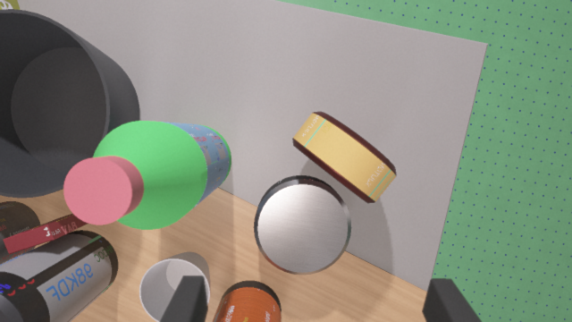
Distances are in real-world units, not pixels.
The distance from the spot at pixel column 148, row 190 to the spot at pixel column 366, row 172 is 143 mm.
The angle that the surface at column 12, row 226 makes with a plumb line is 0 degrees.
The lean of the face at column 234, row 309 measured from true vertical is 0 degrees.
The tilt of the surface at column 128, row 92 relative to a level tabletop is 83 degrees.
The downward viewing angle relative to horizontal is 85 degrees.
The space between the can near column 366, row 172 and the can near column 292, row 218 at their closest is 9 mm.
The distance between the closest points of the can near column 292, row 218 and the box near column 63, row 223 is 148 mm.
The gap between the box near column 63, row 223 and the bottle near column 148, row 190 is 73 mm.
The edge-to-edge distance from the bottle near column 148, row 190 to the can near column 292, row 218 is 38 mm.
